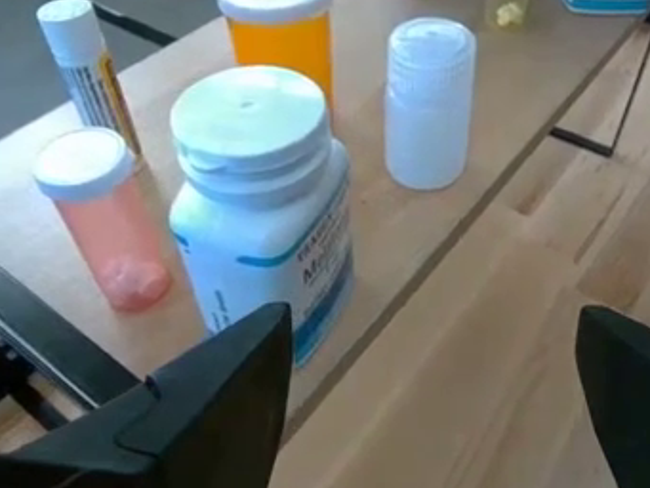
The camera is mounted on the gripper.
Input: How far would I have to move to get from the pink bottle at (x=105, y=222) to the big white bottle at (x=262, y=206) in a straight line?
Output: 6.2cm.
Input: Judging from the image, how far is the spot at pixel (x=189, y=439) from the thin tube at (x=82, y=56)?
Output: 19.8cm.
Input: At what distance from the camera does the small all-white bottle at (x=427, y=105) appear?
Output: 22.3cm.
Input: How far does the orange bottle at (x=277, y=20) sit from the small all-white bottle at (x=427, y=105)?
Output: 6.6cm.
Input: Estimate the distance between the camera and the spot at pixel (x=105, y=193).
Output: 18.5cm.
Input: Determine the distance from the spot at pixel (x=426, y=65) to the spot at pixel (x=536, y=408).
Output: 21.5cm.
